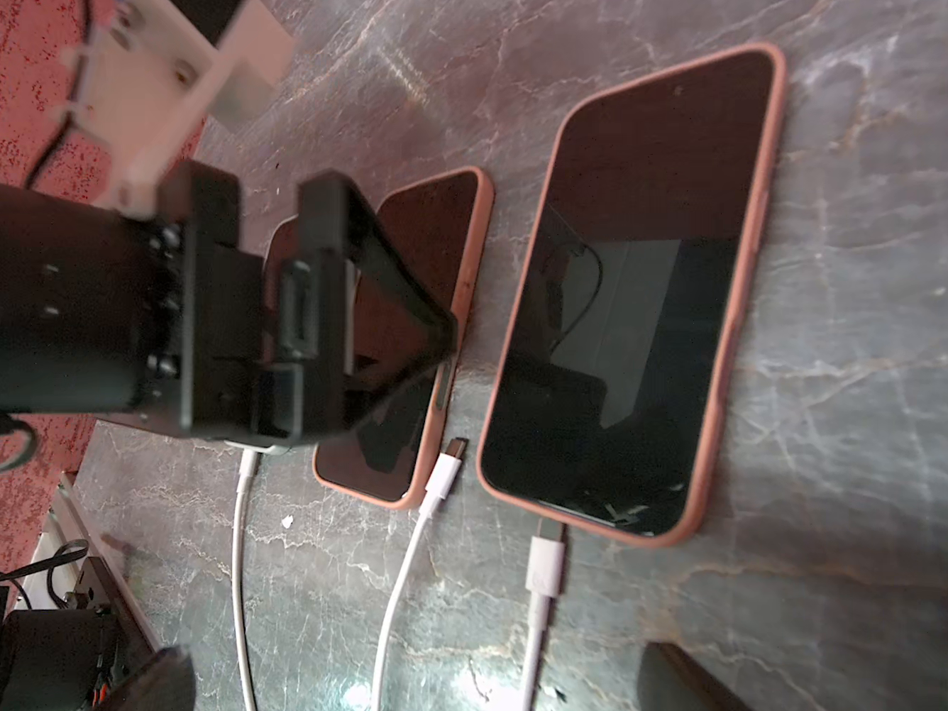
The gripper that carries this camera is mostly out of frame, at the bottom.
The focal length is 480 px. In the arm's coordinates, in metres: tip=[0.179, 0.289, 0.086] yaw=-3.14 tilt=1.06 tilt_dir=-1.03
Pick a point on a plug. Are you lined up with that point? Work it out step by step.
Plug: at (452, 452)
Going straight down, the gripper lands at: (579, 656)
Error right in the image ≈ -0.045 m
Error up in the image ≈ 0.069 m
Image right, in the arm's axes = (cos(yaw), sin(yaw)) = (cos(-3.14), sin(-3.14)) = (-1.000, -0.002)
Image up, in the arm's axes = (-sin(yaw), cos(yaw)) = (0.002, -1.000)
Move = error right · image right + error up · image up = -0.045 · (-1.000, -0.002) + 0.069 · (0.002, -1.000) = (0.045, -0.069) m
Goal = tip + move = (0.179, 0.289) + (0.045, -0.069) = (0.224, 0.220) m
Length of the move = √(0.045² + (-0.069)²) = 0.082 m
Lined up (within 0.02 m)? 0.082 ≥ 0.02, so no
